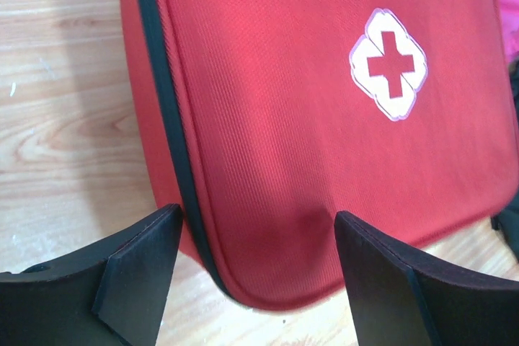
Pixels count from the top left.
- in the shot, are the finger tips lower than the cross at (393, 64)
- yes
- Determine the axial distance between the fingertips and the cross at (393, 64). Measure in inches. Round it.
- about 3 inches
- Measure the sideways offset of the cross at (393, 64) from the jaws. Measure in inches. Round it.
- 3 inches right
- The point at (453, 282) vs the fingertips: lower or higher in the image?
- lower
